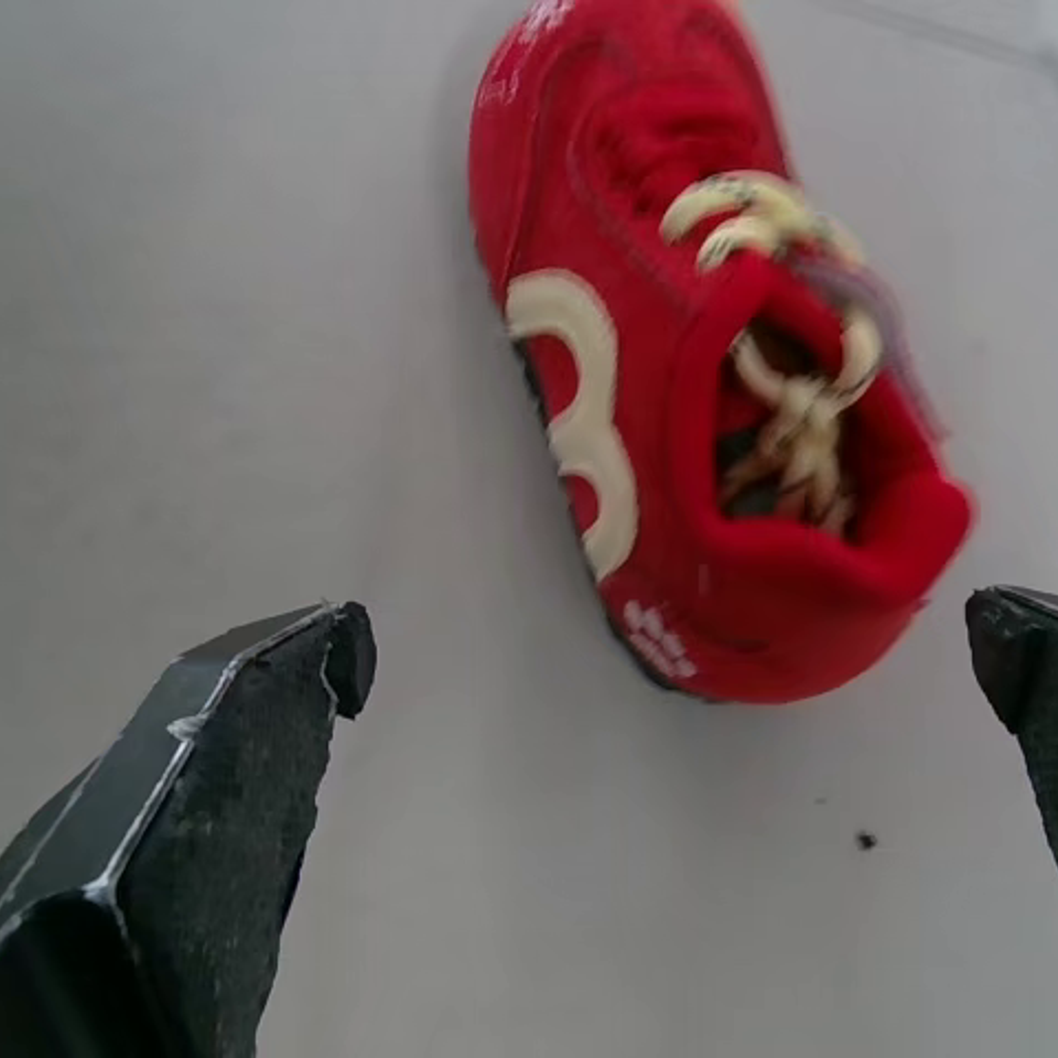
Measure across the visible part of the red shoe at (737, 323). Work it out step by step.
Real size ≈ 6.3 cm
Opposite edges: (539, 404), (863, 272)
Size in pixels = √((863 - 539)² + (404 - 272)²) = 350 px
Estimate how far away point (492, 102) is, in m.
0.176
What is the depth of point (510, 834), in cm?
16.5
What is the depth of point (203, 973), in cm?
6.6
